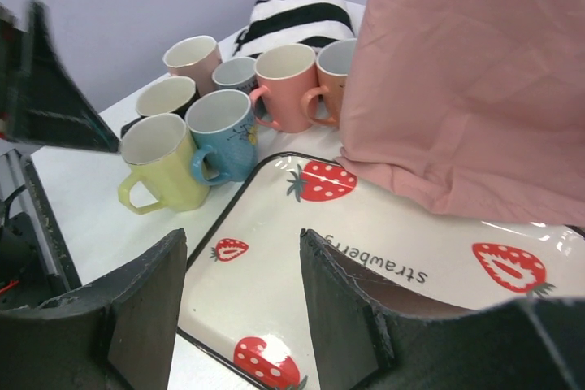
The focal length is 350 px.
[request] Advance the TCP 100 millimetres along its approach direction: would it remain short of the pink garment located at (472, 97)? Yes or no?
[reply] Yes.
[request] Should the end effector go left or right so it's aligned with the pink garment located at (472, 97)?
[reply] Right.
